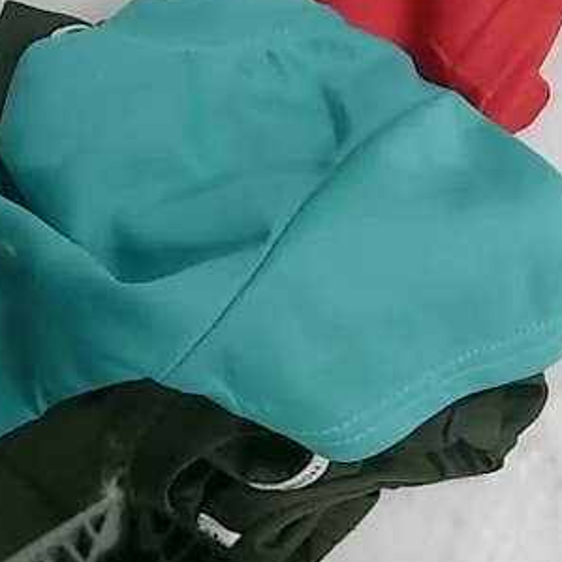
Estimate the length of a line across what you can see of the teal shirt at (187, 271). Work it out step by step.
Physical size ~ 12.3 cm
Endpoints: (103, 23), (237, 415)
Size in pixels = sqrt((237 - 103)**2 + (415 - 23)**2) = 414 px
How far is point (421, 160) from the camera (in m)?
0.23
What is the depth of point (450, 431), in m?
0.26
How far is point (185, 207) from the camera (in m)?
0.24
